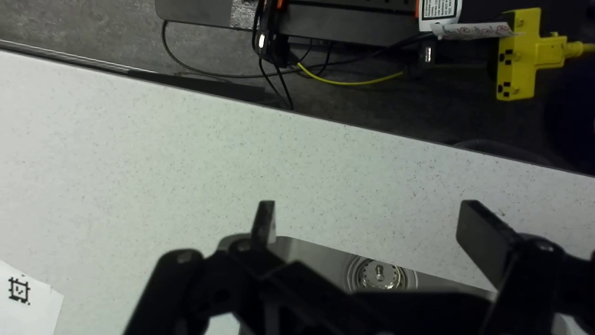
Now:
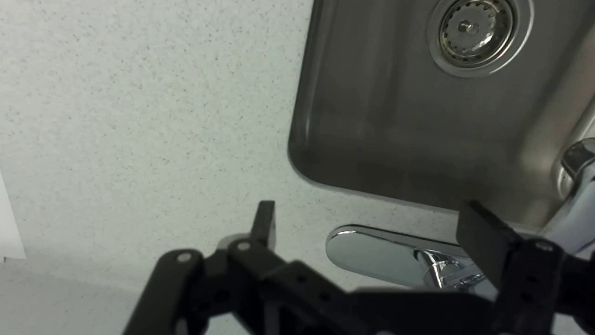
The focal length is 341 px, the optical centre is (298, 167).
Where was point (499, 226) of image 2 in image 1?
on the gripper
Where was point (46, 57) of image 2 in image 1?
[96, 304]
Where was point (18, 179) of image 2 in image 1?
out of view
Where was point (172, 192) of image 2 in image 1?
out of view
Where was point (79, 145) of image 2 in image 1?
out of view
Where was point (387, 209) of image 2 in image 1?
out of view
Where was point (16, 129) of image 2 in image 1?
out of view
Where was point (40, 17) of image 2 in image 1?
[98, 285]
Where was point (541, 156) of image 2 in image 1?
out of view
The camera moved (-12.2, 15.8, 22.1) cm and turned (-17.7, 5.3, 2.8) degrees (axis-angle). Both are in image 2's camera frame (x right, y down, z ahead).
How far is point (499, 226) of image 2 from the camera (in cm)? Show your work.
Match in image 1: it moves with the camera, so can't triangulate
Depth by eye ≈ 13.0 cm
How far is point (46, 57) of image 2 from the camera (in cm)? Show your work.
Match in image 1: (96, 304)
Lens distortion: small
With the camera's turn undone = (96, 304) rotated by (17.7, -5.3, -2.8) degrees = (73, 206)
Disparity in y = 206 − 57 = 149 px
Pixels from centre = 206 − 167 = 39 px
Depth = (focal length × move down − pixels from centre × move ahead) / disparity = (341 × 15.8 − 39 × 22.1) / 149 = (5387.8 − 861.9) / 149 = 4525.9 / 149 = 30.4 cm
